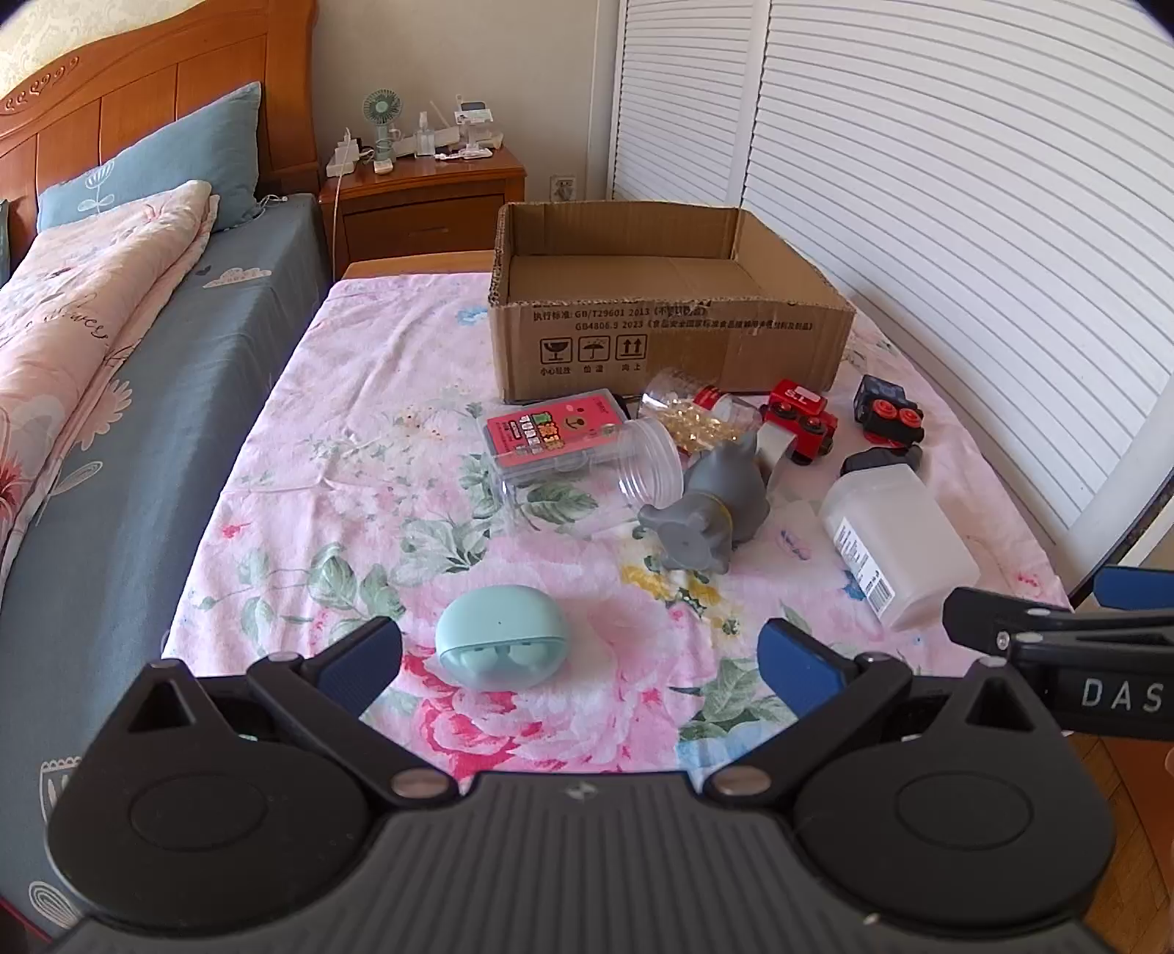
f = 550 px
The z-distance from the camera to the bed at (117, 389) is 52.3 centimeters.
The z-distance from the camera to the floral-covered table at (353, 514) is 30.0 centimeters.
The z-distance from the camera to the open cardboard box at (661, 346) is 34.5 centimeters.
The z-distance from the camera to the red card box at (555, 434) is 32.2 centimeters.
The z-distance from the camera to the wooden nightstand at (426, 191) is 105.7 centimeters.
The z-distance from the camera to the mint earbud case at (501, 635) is 22.5 centimeters.
